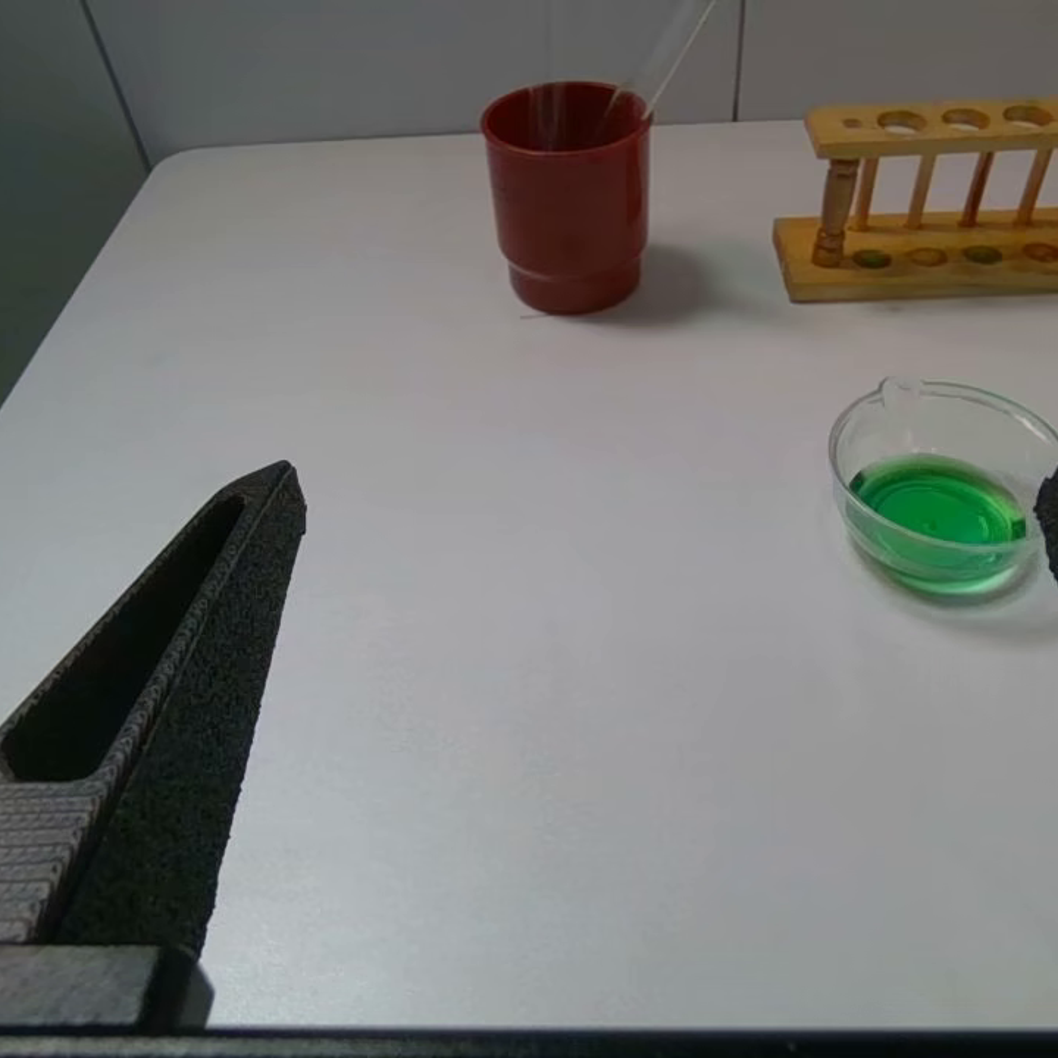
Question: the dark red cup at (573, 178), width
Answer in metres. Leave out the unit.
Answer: 0.075

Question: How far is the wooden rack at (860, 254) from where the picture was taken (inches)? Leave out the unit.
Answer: 19.6

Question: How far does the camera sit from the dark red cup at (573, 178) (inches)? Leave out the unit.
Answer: 16.9

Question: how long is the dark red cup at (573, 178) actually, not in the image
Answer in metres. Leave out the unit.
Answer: 0.115

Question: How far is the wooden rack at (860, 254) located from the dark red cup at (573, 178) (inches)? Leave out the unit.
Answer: 6.5

